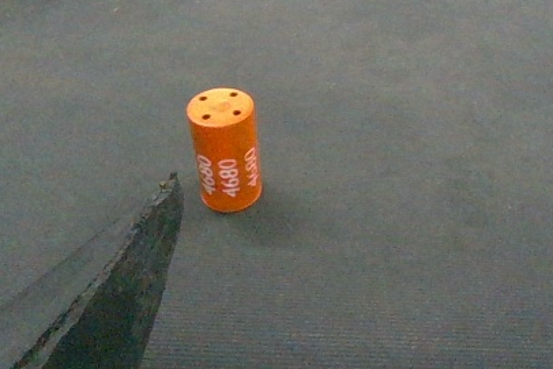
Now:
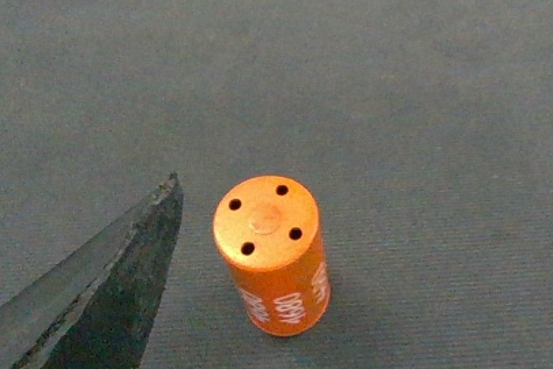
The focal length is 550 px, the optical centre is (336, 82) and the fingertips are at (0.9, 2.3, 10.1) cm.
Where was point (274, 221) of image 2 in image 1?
[225, 106]
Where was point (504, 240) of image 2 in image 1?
[390, 175]
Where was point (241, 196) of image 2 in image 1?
[207, 95]
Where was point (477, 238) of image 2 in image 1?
[371, 173]
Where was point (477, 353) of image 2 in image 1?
[355, 231]
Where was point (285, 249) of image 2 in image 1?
[229, 118]
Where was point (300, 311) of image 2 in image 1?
[236, 183]
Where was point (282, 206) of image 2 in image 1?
[231, 101]
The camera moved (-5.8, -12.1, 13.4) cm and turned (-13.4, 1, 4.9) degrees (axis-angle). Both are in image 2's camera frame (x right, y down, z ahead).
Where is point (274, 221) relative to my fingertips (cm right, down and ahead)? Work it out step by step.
Match in image 1: (225, 106)
Lens distortion: small
Corrected for the turn = (225, 106) rotated by (13.4, -1, -4.9) degrees = (210, -14)
Shift in y = -14 - 221 = -235 px
Pixels from centre = -14 - 82 = -96 px
Depth = (focal length × move down - pixels from centre × move ahead) / shift = (550 × (-12.1) - (-96) × 13.4) / (-235) = (-6655 - (-1286.4)) / (-235) = -5368.6 / (-235) = 22.8 cm
Right of the camera = (x - centre x) × depth / focal length = (274 - 336) × 22.8 / 550 = -2.6 cm
Down from the camera = (y - centre y) × depth / focal length = (221 - 82) × 22.8 / 550 = 5.8 cm
From the fingertips = (right, down, depth) - fingertips = (-2.6, 5.8, 22.8) - (0.9, 2.3, 10.1) = (-3.5, 3.5, 12.7) cm
Would closing now pinch that exact spot? no
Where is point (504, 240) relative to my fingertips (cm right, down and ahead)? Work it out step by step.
Match in image 1: (390, 175)
Lens distortion: small
Corrected for the turn = (390, 175) rotated by (13.4, -1, -4.9) degrees = (382, 41)
Shift in y = 41 - 240 = -199 px
Pixels from centre = 41 - 82 = -41 px
Depth = (focal length × move down - pixels from centre × move ahead) / shift = (550 × (-12.1) - (-41) × 13.4) / (-199) = (-6655 - (-549.4)) / (-199) = -6105.6 / (-199) = 30.7 cm
Right of the camera = (x - centre x) × depth / focal length = (504 - 336) × 30.7 / 550 = 9.4 cm
Down from the camera = (y - centre y) × depth / focal length = (240 - 82) × 30.7 / 550 = 8.8 cm
From the fingertips = (right, down, depth) - fingertips = (9.4, 8.8, 30.7) - (0.9, 2.3, 10.1) = (8.5, 6.5, 20.6) cm
Would closing now pinch that exact spot? no
